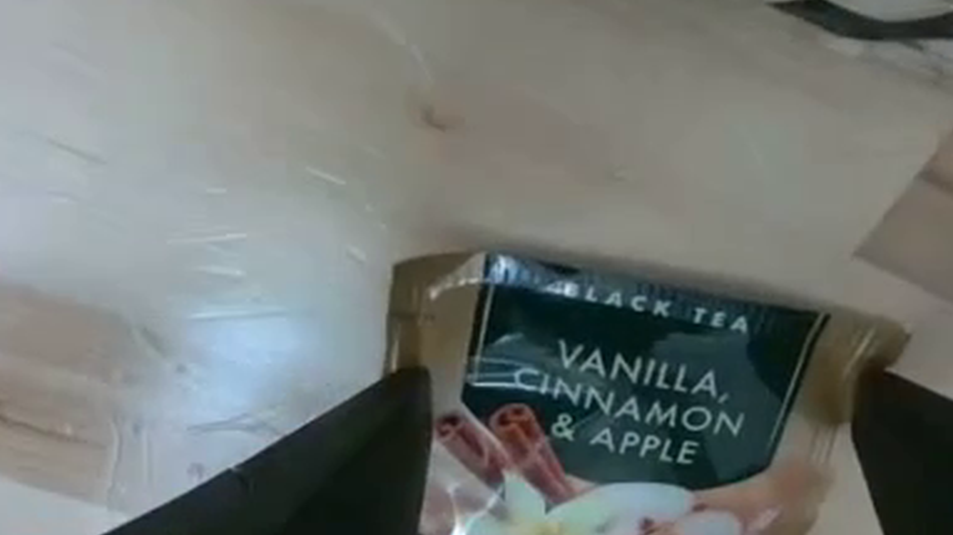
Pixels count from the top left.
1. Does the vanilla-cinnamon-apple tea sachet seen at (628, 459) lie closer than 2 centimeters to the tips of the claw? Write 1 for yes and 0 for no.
1
